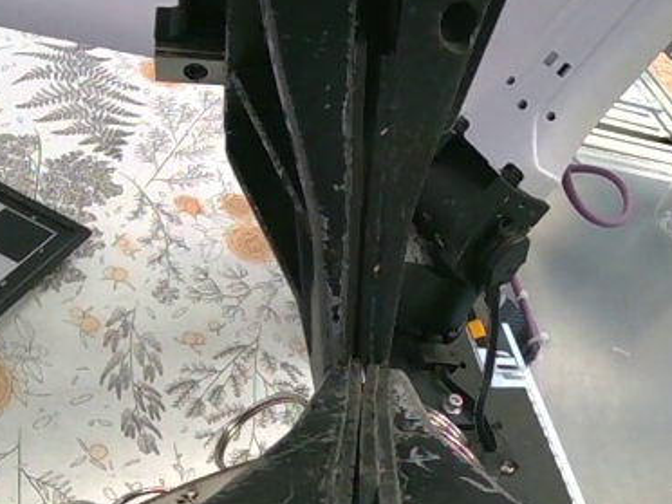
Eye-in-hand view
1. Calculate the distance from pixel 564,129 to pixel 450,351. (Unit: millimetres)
Roughly 180 millimetres
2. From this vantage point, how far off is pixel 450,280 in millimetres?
Roughly 509 millimetres
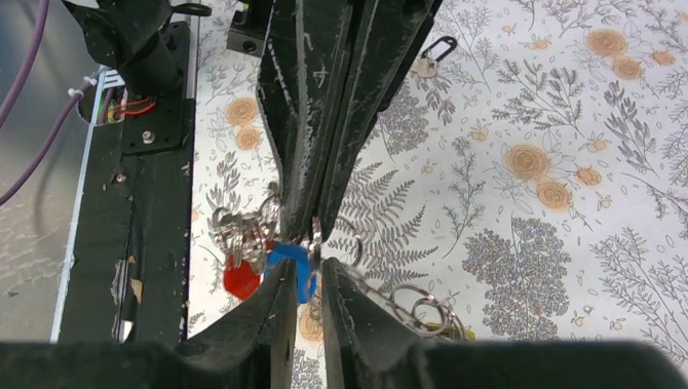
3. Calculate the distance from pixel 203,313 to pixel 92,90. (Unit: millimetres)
Roughly 334 millimetres
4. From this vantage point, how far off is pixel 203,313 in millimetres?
Roughly 392 millimetres
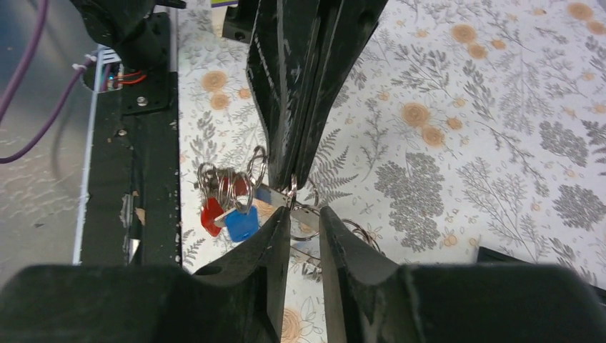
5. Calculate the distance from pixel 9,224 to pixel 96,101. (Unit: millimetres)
Roughly 199 millimetres
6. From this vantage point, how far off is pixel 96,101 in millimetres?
Roughly 464 millimetres
